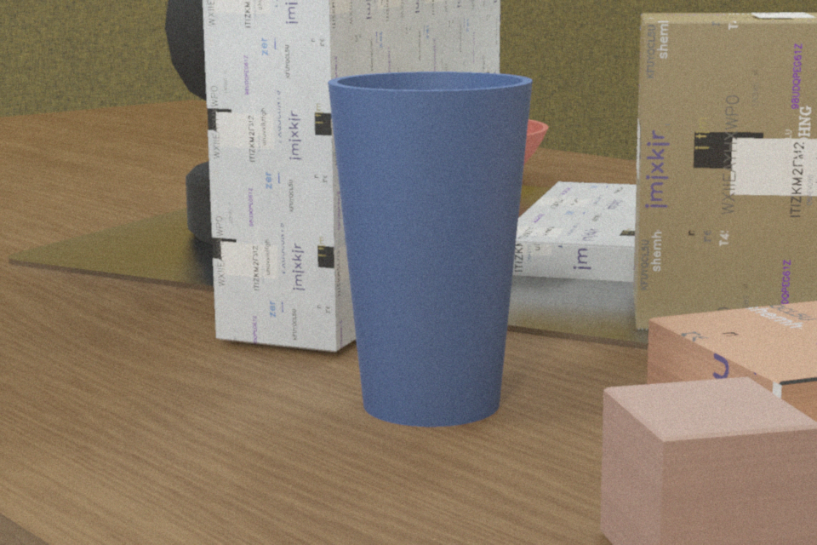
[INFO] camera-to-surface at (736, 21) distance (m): 0.547
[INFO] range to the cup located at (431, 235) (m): 0.453
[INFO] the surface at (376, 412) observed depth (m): 0.482
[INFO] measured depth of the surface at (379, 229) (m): 0.458
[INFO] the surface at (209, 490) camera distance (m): 0.420
